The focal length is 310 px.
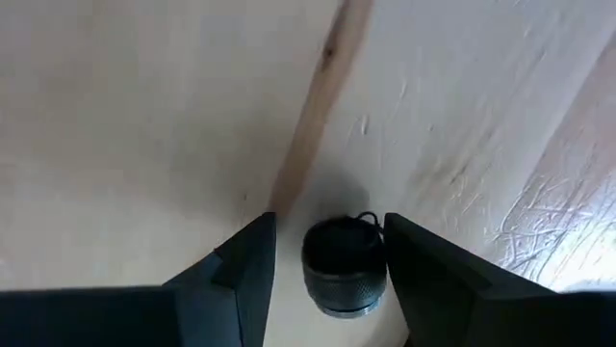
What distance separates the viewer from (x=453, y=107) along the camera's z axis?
0.378 ft

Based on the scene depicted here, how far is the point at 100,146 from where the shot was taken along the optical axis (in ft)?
0.343

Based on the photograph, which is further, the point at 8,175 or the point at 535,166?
the point at 535,166

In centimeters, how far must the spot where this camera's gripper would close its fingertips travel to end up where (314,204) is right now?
1.4

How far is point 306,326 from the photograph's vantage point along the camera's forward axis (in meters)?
0.137

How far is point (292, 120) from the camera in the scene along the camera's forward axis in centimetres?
11.1

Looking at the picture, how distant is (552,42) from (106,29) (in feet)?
0.501

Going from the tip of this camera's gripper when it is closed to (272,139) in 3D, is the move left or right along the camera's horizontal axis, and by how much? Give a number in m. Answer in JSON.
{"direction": "left", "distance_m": 0.023}

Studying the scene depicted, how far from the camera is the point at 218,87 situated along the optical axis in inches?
4.11

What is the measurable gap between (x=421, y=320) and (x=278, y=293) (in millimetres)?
66

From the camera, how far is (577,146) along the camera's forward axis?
0.411 ft

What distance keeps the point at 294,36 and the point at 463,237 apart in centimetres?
10.6

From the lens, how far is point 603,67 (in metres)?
0.116

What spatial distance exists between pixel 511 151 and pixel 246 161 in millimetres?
105

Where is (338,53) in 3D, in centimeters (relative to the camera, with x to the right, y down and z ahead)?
(1.1, -4.1, 10.5)

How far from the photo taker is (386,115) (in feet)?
0.373

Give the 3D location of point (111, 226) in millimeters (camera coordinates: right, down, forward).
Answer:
(-72, 19, 113)

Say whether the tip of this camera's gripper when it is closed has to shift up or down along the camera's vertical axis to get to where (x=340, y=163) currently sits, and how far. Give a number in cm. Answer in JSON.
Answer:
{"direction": "up", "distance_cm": 2.3}

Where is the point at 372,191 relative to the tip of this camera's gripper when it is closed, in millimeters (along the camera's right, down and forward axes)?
(16, -12, 12)

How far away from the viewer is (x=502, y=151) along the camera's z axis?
12.2cm

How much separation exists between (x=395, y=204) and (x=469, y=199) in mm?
32

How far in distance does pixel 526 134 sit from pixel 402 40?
63 millimetres

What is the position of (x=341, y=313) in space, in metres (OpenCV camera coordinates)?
(0.011, 0.046, 0.101)

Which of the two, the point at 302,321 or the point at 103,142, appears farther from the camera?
the point at 302,321

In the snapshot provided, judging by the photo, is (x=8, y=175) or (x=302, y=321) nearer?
(x=8, y=175)
